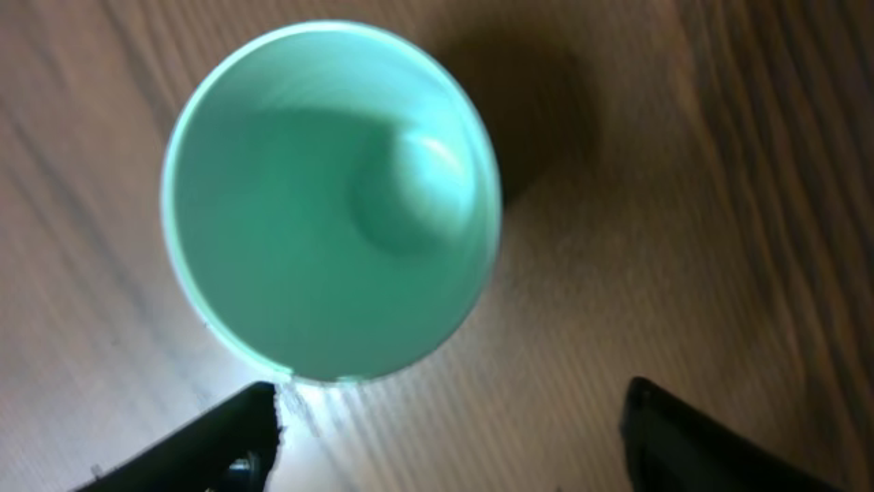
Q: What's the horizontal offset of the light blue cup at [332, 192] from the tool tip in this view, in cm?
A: left by 3.8 centimeters
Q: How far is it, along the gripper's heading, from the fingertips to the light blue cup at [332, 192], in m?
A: 0.083 meters
